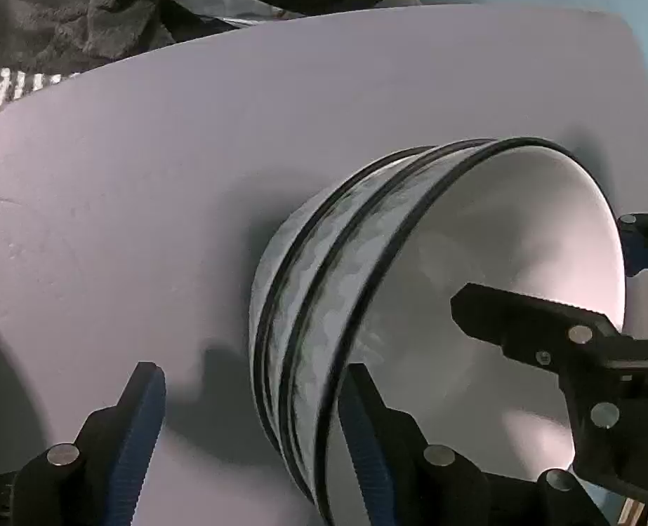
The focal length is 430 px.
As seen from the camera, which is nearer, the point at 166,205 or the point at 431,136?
the point at 166,205

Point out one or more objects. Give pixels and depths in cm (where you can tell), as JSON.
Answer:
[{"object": "table", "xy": [146, 181], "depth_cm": 13.2}, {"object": "stacked bowls", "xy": [392, 308]}]

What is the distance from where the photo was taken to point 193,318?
146 mm

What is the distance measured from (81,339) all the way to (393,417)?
107mm

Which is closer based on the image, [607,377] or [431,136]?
[607,377]

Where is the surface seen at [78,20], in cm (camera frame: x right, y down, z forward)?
(-18.1, -19.2, 25.5)

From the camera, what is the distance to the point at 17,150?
11.2cm

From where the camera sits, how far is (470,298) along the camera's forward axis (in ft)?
0.450

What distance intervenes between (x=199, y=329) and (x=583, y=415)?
0.415ft

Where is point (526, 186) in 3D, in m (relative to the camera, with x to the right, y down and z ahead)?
(0.065, -0.023, 0.124)

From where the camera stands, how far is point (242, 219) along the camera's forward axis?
14.8 centimetres

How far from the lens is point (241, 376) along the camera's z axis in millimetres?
156

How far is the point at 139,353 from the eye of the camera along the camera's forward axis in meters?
0.139

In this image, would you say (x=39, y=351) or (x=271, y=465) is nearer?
(x=39, y=351)

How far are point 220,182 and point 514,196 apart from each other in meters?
0.100

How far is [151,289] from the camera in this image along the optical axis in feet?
0.453

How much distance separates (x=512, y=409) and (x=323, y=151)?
0.126 metres

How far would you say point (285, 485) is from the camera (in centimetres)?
17.3
